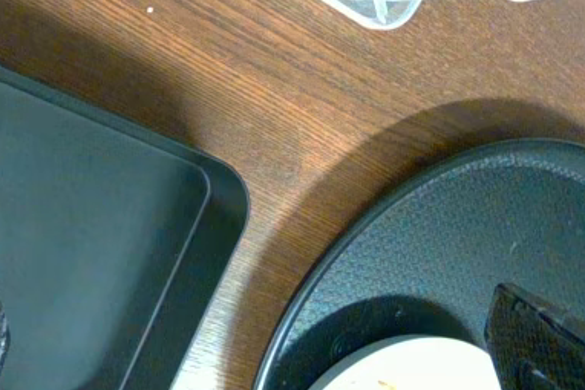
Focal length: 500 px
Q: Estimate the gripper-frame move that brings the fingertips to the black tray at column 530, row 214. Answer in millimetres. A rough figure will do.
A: 190 mm to the right, 122 mm down and 208 mm forward.
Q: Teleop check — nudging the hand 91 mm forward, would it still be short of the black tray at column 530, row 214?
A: Yes.
